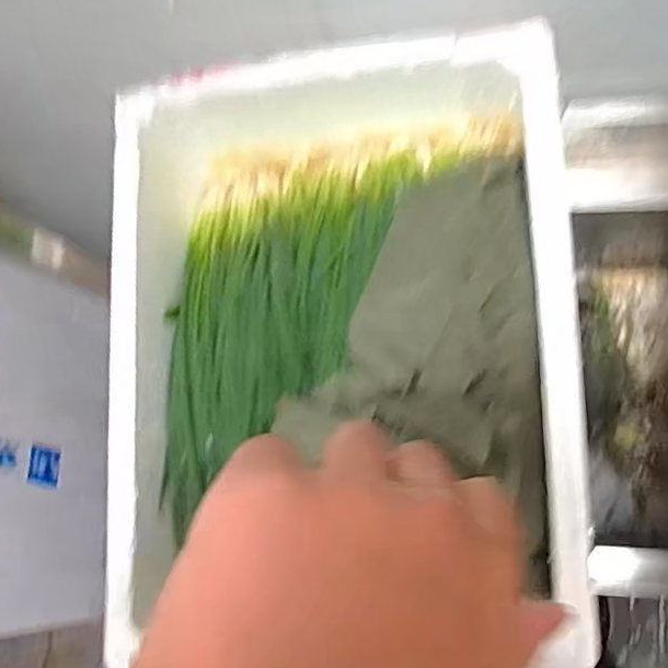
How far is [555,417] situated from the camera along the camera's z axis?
1.730 feet

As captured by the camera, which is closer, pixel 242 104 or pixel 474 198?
pixel 474 198

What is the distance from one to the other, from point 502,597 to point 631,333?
97.8cm

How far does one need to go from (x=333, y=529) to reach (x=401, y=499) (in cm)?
2.2

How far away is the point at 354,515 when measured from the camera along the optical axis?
15.1 cm

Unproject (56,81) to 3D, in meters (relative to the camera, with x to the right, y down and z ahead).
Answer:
(-0.266, -0.242, 0.736)

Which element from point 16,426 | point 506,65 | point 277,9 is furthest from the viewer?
point 16,426

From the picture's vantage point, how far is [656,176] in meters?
0.824

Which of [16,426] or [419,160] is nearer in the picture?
[419,160]

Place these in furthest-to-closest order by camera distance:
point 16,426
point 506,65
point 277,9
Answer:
point 16,426 → point 277,9 → point 506,65

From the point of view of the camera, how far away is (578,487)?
0.506 meters

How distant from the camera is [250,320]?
2.197 ft

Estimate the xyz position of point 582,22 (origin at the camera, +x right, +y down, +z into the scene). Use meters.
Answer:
(0.285, -0.348, 0.746)

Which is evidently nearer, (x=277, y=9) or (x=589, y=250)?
(x=277, y=9)

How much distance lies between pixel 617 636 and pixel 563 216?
961 mm

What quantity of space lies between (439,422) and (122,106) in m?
0.480

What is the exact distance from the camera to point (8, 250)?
0.655m

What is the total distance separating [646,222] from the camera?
1.034 metres

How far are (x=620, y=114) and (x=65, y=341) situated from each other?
2.882 ft

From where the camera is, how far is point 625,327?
3.362 feet

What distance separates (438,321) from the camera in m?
0.584

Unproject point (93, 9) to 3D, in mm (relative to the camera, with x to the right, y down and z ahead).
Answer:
(-221, -304, 719)

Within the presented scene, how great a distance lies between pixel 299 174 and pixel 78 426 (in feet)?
1.931
